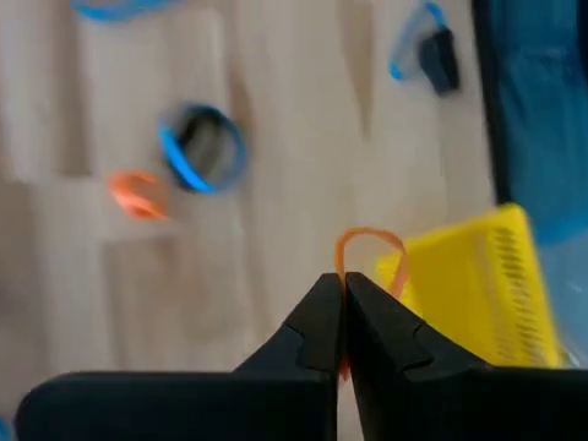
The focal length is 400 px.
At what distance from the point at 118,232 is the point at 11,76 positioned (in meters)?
0.108

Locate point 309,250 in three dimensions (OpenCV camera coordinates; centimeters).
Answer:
(1.1, 2.2, 28.7)

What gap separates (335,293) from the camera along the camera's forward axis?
9.0 cm

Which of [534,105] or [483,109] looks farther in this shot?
[534,105]

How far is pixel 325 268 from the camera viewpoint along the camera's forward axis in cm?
29.0

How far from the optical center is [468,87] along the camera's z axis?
341 millimetres

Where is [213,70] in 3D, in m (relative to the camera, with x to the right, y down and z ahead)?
(-0.054, -0.102, 0.272)

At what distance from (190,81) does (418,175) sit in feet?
0.612

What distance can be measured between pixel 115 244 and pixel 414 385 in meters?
0.231

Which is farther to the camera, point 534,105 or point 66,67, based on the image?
point 534,105

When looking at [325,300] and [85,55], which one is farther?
[85,55]

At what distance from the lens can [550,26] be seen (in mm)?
380

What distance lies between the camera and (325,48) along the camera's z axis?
11.80 inches

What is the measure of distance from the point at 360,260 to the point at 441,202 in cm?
8.9

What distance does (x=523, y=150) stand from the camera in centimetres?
36.1

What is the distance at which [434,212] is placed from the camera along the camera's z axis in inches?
12.69

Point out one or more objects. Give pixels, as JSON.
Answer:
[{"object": "orange rubber band", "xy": [369, 250]}, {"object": "yellow basket", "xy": [466, 305]}]

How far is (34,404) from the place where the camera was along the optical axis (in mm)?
36
